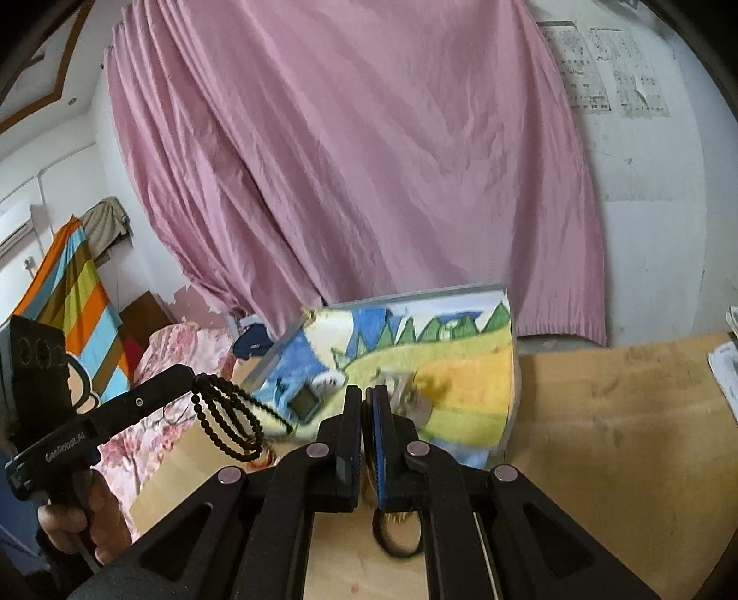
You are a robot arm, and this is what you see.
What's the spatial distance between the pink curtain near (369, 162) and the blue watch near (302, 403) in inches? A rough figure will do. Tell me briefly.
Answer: About 27 inches.
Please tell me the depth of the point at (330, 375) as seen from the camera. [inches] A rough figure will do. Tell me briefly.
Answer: That's 15 inches.
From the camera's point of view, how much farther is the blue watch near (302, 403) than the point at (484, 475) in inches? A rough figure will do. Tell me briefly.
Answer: By about 9 inches.
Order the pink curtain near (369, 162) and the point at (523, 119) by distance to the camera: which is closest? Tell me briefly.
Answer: The point at (523, 119) is the nearer one.
